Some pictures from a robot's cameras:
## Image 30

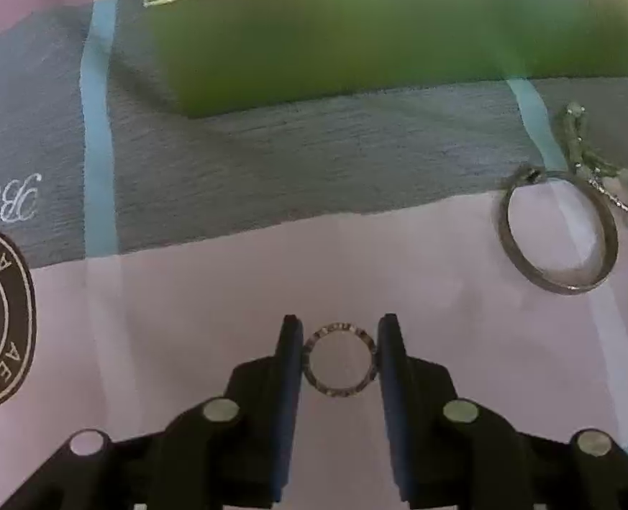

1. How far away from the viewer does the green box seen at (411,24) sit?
146 mm
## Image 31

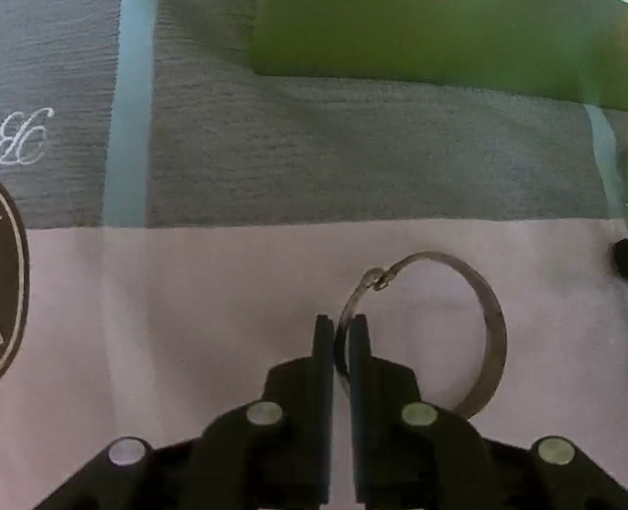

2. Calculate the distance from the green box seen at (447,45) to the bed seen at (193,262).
110 mm
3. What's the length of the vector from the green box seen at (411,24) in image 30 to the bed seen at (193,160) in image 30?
103 mm
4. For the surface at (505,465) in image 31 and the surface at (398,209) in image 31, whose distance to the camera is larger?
the surface at (398,209) in image 31
